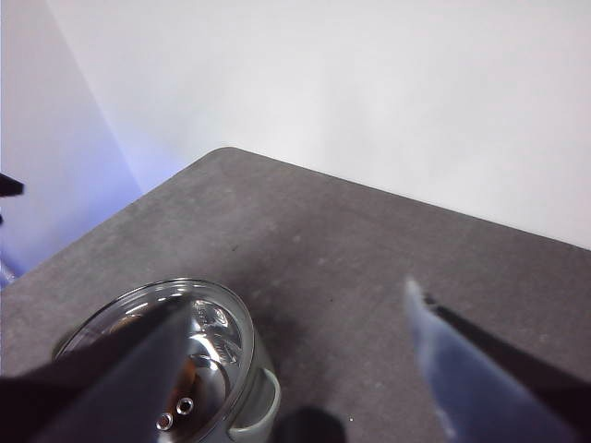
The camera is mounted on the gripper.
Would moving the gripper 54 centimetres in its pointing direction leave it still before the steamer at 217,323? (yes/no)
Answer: no
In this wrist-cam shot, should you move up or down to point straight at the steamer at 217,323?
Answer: down
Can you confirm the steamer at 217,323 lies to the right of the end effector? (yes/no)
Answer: no
